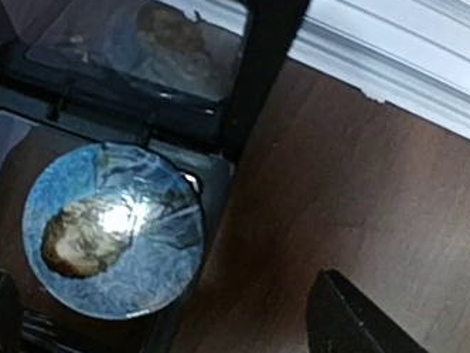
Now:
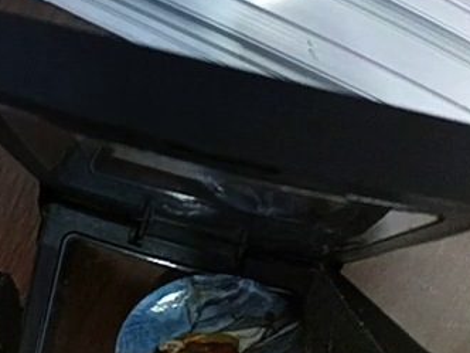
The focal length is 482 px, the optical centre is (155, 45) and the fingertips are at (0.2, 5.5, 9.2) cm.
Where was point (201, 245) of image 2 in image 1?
[112, 124]
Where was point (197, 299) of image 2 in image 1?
[105, 164]
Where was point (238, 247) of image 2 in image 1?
[145, 127]
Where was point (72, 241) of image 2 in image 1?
[1, 117]
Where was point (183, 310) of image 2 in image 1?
[91, 173]
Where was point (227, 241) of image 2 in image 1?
[135, 121]
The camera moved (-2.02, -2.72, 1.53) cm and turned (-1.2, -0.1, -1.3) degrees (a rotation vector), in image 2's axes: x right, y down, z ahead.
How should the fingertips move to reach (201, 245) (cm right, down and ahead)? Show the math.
Same point in image 1: (112, 124)
Lens distortion: too large to triangulate
Depth by eye ≈ 9.4 cm
Right of the camera ≈ 1.0 cm
Down from the camera ≈ 4.2 cm
Offset = (right, down, depth) − fingertips = (1.0, 4.2, 9.4) − (0.2, 5.5, 9.2) = (0.8, -1.3, 0.2) cm
Would the fingertips close on that exact spot? maybe
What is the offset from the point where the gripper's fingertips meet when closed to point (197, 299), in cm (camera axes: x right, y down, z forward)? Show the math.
Same point in image 1: (105, 164)
Lens distortion: too large to triangulate
Depth by eye ≈ 8.9 cm
Right of the camera ≈ 0.9 cm
Down from the camera ≈ 5.2 cm
Offset = (right, down, depth) − fingertips = (0.9, 5.2, 8.9) − (0.2, 5.5, 9.2) = (0.7, -0.3, -0.3) cm
Would the fingertips close on that exact spot? yes
